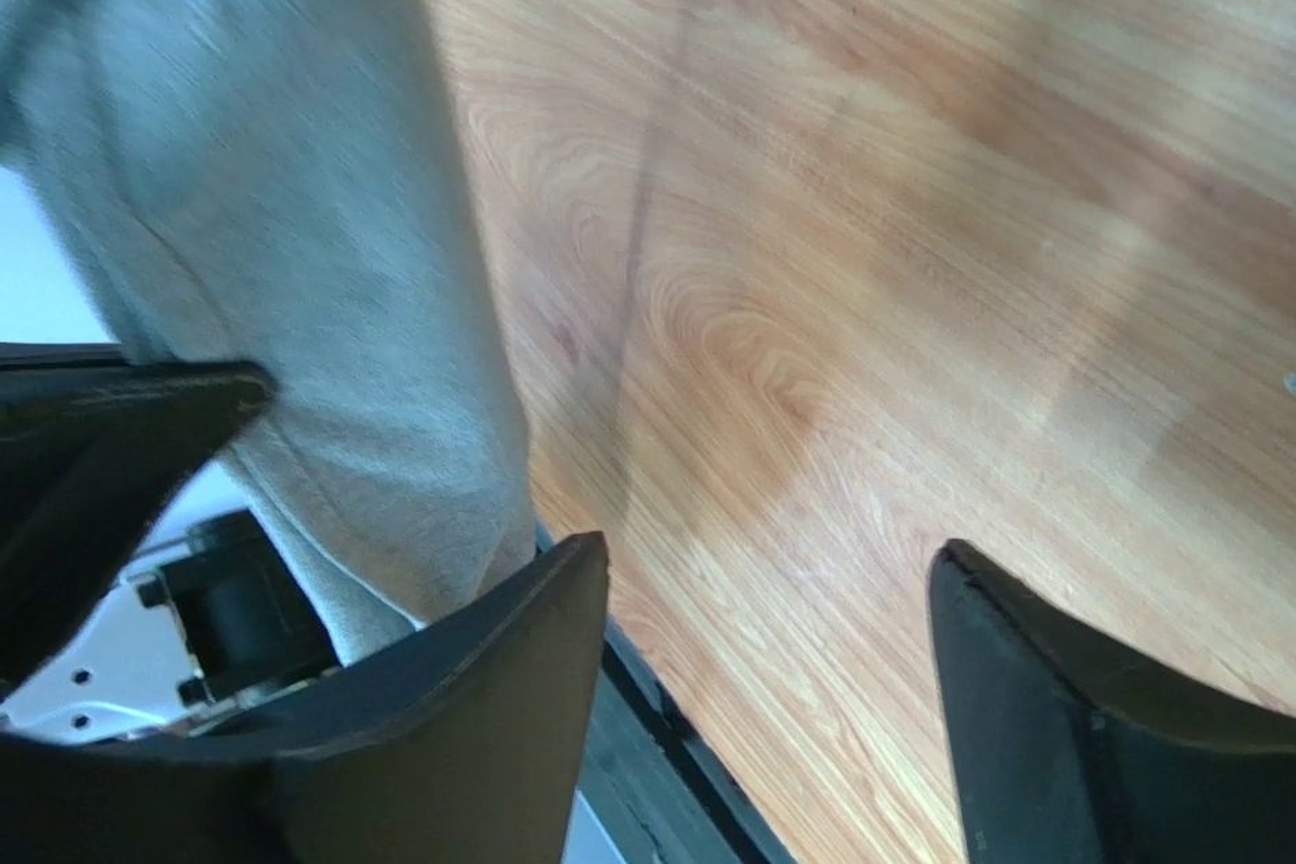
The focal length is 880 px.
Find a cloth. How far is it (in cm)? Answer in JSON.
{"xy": [209, 104], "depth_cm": 16.6}
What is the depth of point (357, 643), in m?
0.25
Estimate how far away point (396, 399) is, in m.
0.22
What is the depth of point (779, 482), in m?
0.25
